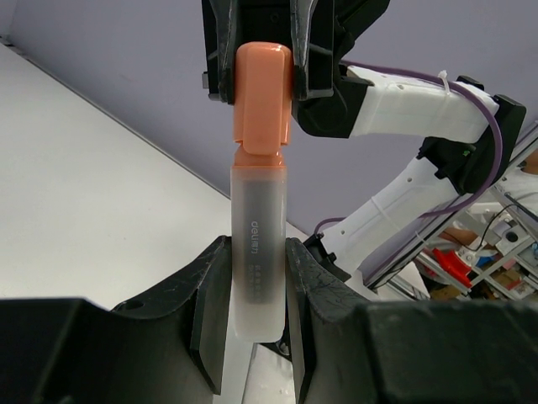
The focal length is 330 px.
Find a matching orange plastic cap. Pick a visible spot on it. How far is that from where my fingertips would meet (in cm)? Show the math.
Where the fingertips would meet: at (258, 242), depth ≈ 14.9 cm
Matching orange plastic cap: at (262, 105), depth ≈ 12.6 cm
Forward = object depth − fingertip depth = 12.6 − 14.9 = -2.3 cm
Right of the fingertips ≈ 0.2 cm
Down from the fingertips ≈ -5.5 cm
Total distance = √(forward² + right² + down²) = √((-2.3)² + 0.2² + (-5.5)²) = 6.0 cm
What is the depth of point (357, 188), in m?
0.780
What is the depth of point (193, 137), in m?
0.770
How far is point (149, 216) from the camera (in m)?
0.549
